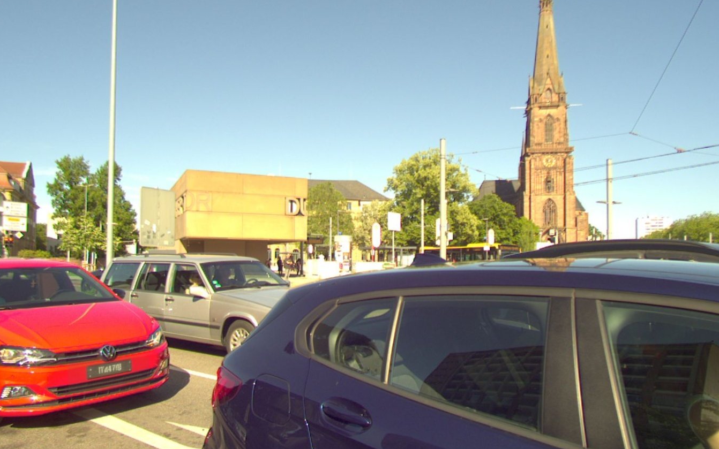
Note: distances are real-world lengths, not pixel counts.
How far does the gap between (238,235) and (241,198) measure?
2.65 meters

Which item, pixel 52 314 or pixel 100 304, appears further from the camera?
pixel 100 304

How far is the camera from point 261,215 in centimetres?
3942

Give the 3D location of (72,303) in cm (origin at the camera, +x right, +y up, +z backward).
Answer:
(-288, -77, -516)

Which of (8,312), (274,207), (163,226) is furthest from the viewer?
(274,207)

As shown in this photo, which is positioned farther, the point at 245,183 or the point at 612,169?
the point at 245,183

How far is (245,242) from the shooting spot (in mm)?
40860

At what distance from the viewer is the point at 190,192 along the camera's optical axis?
37301 millimetres

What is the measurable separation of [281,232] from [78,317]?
35.3 meters

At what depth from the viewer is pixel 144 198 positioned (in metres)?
14.6

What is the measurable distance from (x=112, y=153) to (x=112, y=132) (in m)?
0.63

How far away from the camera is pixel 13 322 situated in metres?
4.41

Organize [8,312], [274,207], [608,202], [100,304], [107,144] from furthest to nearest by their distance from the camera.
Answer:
1. [274,207]
2. [608,202]
3. [107,144]
4. [100,304]
5. [8,312]

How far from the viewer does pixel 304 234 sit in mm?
40790

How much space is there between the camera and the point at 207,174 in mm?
37875

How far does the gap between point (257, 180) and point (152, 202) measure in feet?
81.8

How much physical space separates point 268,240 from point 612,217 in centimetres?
2276

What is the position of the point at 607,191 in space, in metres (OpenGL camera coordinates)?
(13.96, 1.81, -31.20)

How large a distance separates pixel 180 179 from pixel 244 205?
5517mm

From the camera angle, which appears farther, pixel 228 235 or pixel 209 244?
pixel 209 244

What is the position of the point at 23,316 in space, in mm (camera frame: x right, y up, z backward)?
(-3023, -795, -4608)

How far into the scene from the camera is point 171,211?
15.3m

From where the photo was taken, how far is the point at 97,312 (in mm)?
5035
